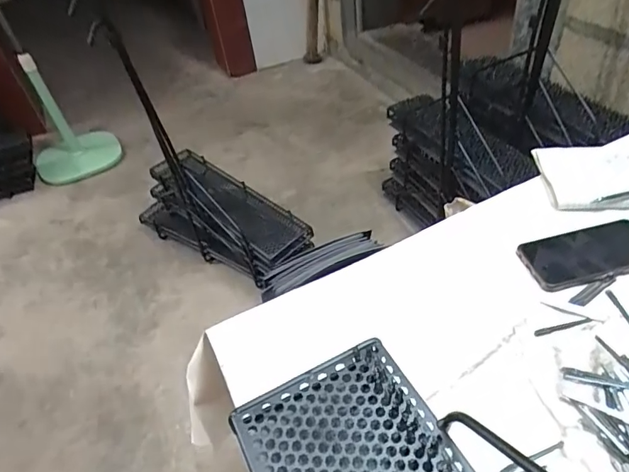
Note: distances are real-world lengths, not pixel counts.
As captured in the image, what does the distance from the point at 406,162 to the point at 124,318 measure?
1.003 meters

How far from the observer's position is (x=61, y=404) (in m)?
1.197

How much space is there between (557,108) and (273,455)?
1.207 meters

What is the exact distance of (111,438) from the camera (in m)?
1.095

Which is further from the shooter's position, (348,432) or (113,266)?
(113,266)

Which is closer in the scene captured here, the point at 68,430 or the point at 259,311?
the point at 259,311

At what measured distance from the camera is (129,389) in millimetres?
1164

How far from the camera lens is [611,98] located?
4.029 feet

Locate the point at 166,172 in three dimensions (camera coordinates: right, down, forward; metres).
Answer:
(-0.424, -0.185, 1.386)

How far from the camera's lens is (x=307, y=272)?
58.4 centimetres

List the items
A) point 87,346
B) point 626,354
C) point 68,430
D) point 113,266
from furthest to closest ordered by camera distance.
point 113,266 → point 87,346 → point 68,430 → point 626,354

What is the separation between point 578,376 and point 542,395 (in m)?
0.047

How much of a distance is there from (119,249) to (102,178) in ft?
1.087

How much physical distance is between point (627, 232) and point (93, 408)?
118.0cm

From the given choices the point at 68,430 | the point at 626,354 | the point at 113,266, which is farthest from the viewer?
the point at 113,266

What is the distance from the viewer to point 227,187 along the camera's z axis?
4.575 ft

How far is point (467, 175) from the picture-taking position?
4.161 feet

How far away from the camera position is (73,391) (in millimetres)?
1204

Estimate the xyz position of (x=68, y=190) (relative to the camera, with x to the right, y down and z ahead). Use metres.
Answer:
(-0.894, -0.167, 1.785)

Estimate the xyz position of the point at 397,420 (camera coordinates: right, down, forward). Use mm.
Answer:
(67, 148, 369)

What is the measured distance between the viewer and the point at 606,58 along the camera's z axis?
1212mm

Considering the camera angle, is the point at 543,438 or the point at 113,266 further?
the point at 113,266

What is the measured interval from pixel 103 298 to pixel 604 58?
5.108 feet
